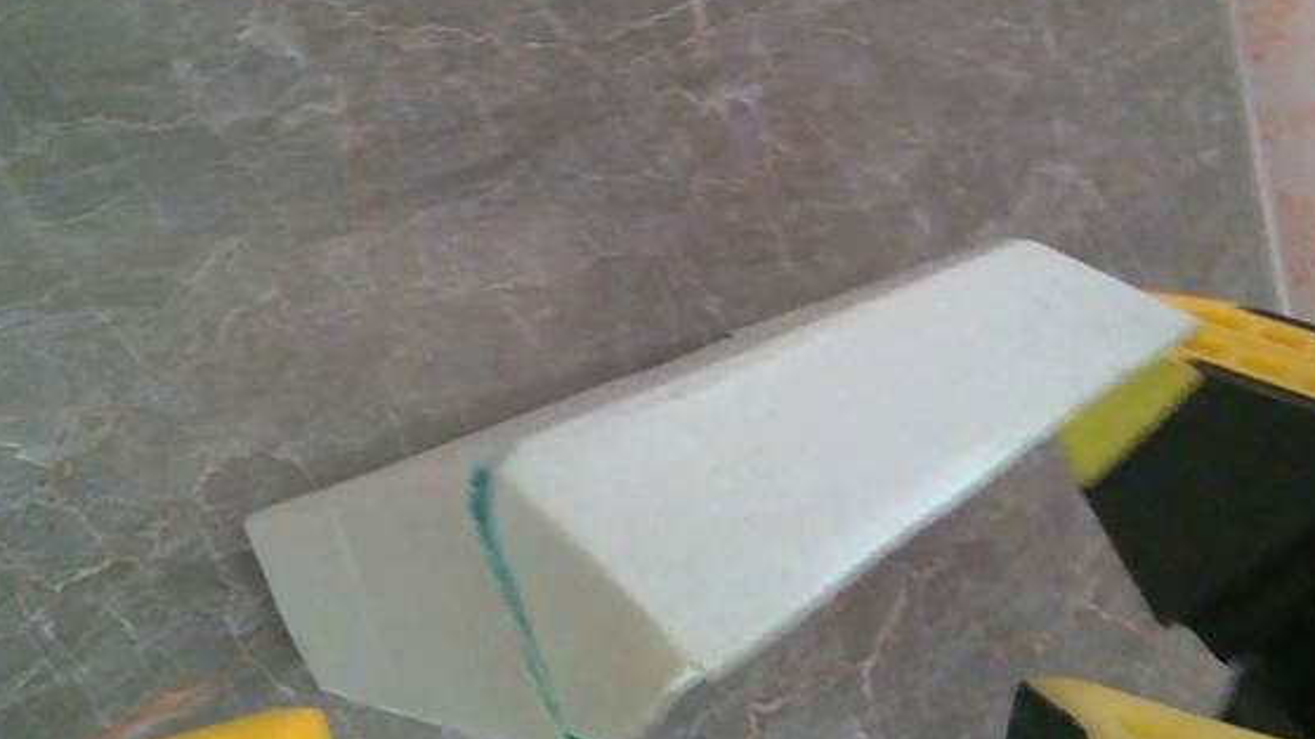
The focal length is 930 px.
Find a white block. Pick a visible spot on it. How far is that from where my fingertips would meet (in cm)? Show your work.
Where the fingertips would meet: pixel (668, 730), depth ≈ 9.4 cm
White block: pixel (530, 584), depth ≈ 10.9 cm
Forward = object depth − fingertip depth = 10.9 − 9.4 = 1.5 cm
Right of the fingertips ≈ -1.6 cm
Down from the fingertips ≈ -1.2 cm
Straight-line distance = √(forward² + right² + down²) = √(1.5² + (-1.6)² + (-1.2)²) = 2.5 cm
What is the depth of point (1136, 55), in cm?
44.3
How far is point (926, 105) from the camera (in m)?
0.35
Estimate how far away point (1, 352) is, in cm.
18.7
